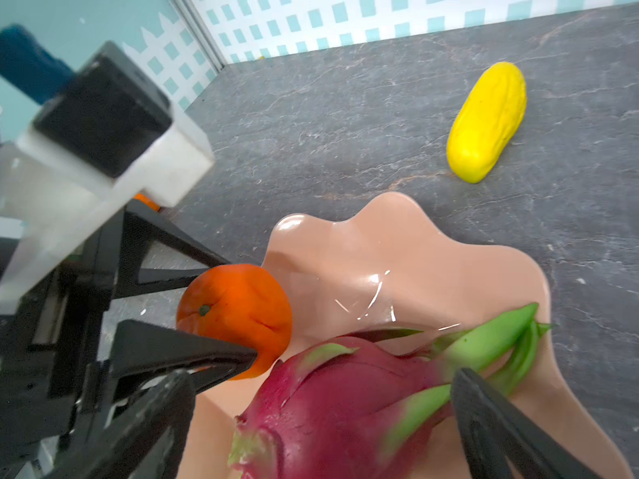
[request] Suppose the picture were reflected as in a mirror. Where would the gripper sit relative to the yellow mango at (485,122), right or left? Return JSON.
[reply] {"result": "right"}
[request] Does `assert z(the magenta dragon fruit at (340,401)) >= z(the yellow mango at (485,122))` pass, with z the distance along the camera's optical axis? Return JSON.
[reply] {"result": "no"}
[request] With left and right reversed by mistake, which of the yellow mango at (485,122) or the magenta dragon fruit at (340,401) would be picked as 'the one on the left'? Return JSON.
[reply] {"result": "the yellow mango"}
